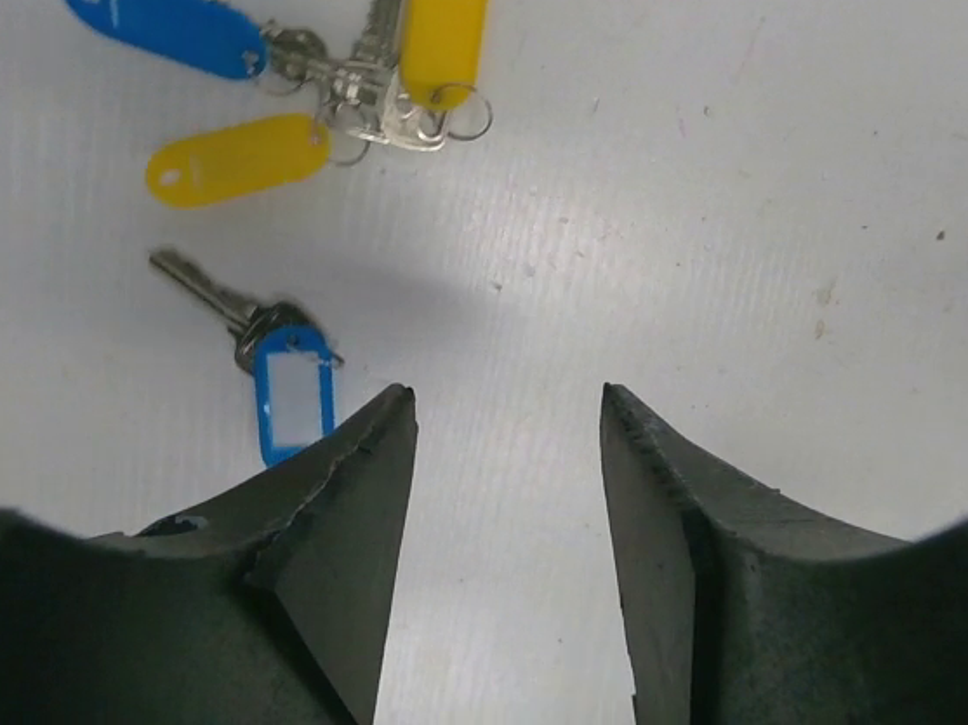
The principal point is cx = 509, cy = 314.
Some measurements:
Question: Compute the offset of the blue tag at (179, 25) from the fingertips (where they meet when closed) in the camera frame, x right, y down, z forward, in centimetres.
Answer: [-8.2, -9.0, 1.9]

